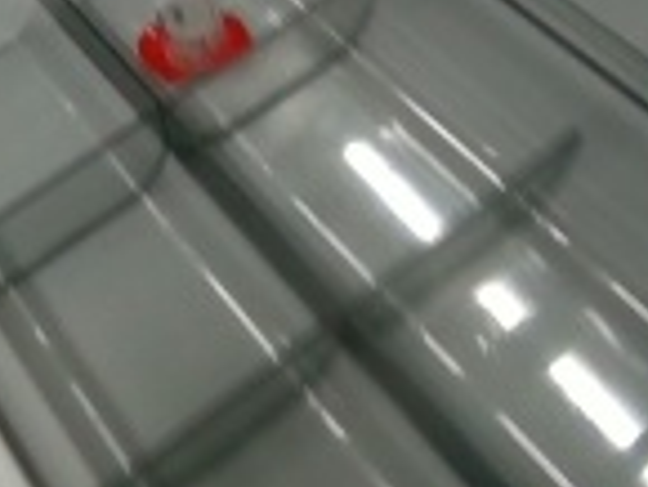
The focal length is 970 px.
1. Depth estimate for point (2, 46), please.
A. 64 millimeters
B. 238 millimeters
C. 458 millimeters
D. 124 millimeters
B
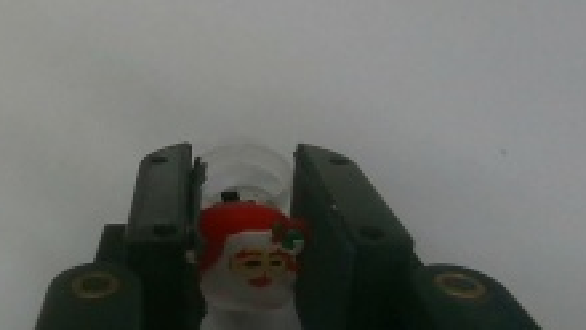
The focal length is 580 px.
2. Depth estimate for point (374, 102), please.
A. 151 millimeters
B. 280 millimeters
A
